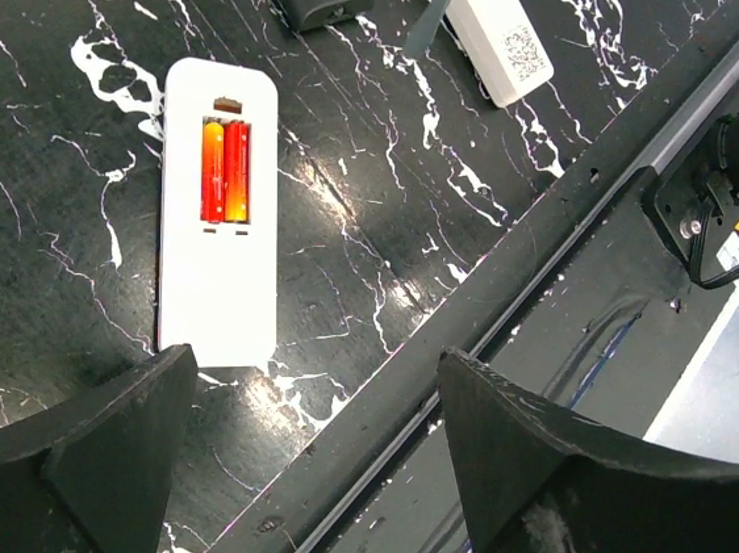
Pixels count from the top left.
For a robot that picked up the orange battery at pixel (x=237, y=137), which way would it carry it to reach the white remote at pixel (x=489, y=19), left or right in the frame?
right
In screen terms, is the white remote up or down from the orange battery?
up
